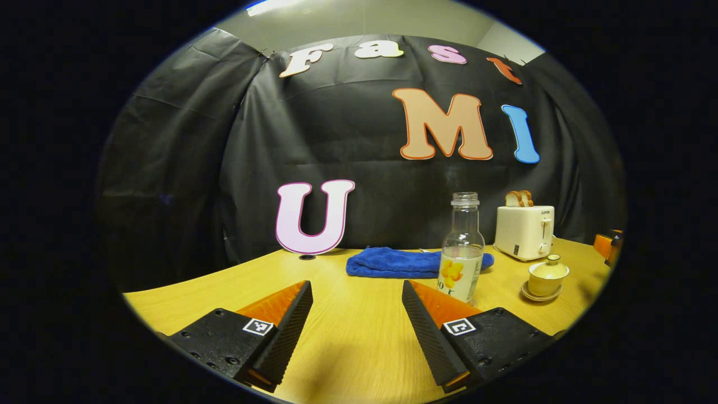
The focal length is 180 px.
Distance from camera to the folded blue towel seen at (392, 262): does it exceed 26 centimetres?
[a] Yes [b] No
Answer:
a
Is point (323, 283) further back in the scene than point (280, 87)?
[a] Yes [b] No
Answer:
b
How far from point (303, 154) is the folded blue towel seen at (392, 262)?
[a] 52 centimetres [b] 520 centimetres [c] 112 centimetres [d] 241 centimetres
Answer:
a
